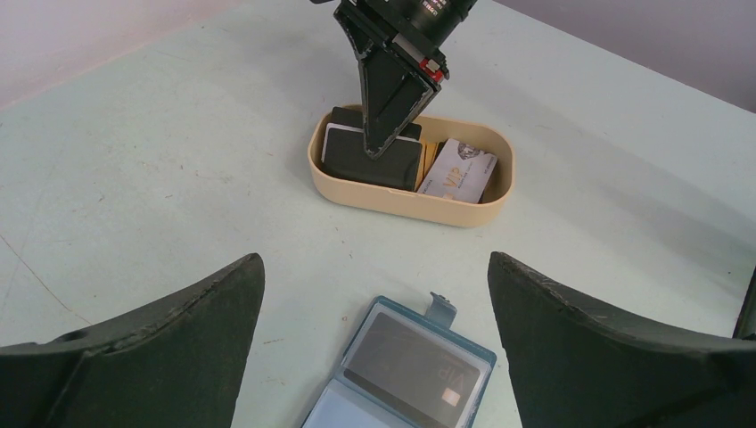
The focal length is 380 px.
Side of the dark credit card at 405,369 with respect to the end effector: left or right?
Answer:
right
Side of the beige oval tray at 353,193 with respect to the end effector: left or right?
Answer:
left
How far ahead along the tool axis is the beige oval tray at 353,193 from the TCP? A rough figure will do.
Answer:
roughly 15 cm
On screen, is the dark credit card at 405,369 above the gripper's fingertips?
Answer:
no
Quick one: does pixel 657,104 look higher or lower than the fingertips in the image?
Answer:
higher
